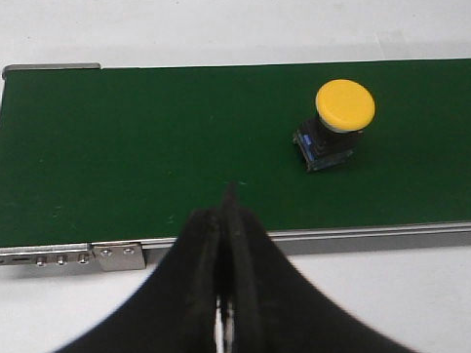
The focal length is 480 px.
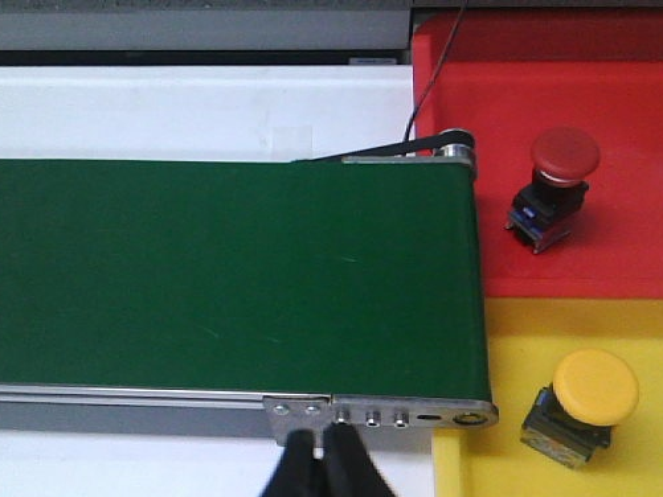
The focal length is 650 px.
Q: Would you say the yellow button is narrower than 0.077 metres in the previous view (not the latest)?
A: yes
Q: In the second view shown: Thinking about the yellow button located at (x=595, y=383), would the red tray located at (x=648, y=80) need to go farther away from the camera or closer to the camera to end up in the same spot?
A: closer
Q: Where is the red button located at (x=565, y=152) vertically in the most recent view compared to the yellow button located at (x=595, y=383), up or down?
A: up
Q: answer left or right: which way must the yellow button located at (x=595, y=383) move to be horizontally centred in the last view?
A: left
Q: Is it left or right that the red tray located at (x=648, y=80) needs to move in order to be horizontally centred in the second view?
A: left
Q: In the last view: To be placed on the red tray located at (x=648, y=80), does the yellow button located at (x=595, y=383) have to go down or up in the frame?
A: up
